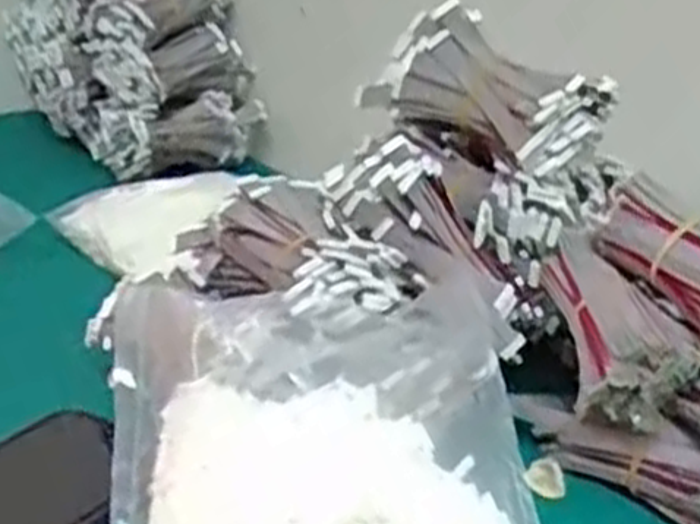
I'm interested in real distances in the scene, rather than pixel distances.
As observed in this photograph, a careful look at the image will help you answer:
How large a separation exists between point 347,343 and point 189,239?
0.114 meters

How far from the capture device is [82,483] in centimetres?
55.6

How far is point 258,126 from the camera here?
3.003 ft

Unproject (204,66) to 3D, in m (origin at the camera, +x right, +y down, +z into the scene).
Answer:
(-0.116, -0.156, 0.892)

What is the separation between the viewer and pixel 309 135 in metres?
0.984

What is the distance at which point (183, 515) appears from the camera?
42.7 cm

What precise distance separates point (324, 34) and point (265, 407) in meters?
0.518

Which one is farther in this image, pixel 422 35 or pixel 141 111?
pixel 141 111

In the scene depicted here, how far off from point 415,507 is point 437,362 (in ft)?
0.261

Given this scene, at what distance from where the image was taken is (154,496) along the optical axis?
1.433ft

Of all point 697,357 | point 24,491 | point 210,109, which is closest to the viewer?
point 697,357

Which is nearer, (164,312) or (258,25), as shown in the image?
(164,312)

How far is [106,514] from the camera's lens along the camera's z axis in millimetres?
438

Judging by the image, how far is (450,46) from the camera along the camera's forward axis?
0.568 m

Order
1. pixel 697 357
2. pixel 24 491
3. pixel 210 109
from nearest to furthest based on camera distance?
pixel 697 357, pixel 24 491, pixel 210 109

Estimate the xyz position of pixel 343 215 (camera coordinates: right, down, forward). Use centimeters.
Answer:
(-0.3, -2.2, 53.3)

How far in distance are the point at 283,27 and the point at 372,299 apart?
43.5cm

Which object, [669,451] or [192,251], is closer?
[669,451]

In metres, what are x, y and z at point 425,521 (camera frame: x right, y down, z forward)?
(0.030, 0.102, 0.434)

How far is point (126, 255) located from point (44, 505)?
182 millimetres

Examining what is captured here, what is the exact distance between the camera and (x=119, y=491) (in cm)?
43.6

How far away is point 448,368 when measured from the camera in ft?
1.638

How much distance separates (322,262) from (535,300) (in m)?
0.109
